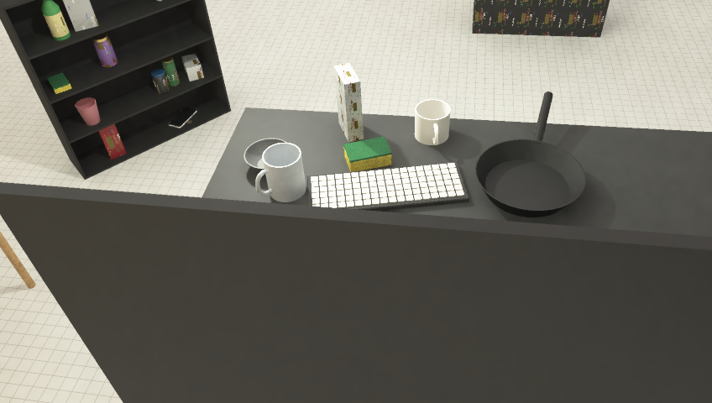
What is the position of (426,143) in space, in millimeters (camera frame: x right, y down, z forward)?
(174, -143, 1512)

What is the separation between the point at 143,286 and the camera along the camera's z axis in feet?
2.83

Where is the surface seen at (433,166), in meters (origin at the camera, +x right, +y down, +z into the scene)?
(0.182, -0.082, 1.427)

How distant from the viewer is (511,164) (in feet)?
4.72

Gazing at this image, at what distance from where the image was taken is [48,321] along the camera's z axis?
217.5 centimetres

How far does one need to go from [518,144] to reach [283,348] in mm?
802

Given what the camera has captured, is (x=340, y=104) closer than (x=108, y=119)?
Yes

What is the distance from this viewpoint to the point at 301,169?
1358mm

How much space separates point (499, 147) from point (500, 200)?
0.487ft

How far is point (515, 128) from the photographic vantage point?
5.053 feet

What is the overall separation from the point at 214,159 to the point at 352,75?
1.49 meters

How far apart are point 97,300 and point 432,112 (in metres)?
0.94

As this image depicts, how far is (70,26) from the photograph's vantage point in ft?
8.10

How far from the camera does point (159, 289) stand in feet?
2.82

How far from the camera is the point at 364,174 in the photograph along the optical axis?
142.0cm

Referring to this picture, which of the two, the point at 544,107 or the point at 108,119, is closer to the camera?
the point at 544,107

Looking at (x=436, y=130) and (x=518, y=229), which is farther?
(x=436, y=130)
